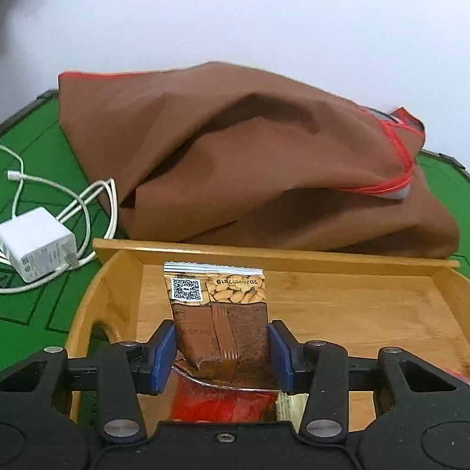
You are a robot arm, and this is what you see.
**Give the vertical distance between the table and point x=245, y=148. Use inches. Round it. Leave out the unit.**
4

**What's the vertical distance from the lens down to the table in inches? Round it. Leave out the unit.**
8

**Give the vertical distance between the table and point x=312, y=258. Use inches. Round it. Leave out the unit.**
1

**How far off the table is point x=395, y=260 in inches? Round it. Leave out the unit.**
1

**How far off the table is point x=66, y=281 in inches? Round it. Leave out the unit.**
0

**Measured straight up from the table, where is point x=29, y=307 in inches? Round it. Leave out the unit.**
0

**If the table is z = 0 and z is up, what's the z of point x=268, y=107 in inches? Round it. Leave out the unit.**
5

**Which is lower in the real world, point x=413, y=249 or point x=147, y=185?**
point x=413, y=249

